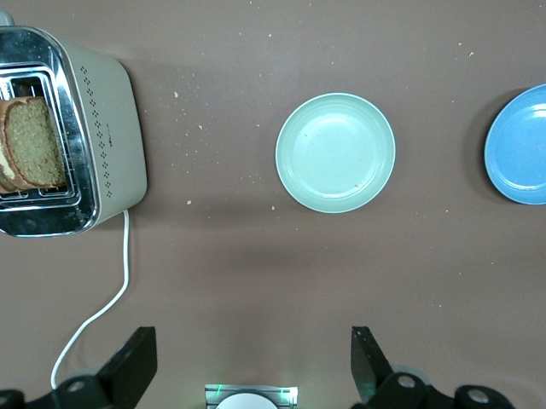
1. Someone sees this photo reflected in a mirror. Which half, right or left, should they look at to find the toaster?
right
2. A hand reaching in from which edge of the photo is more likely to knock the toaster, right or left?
left
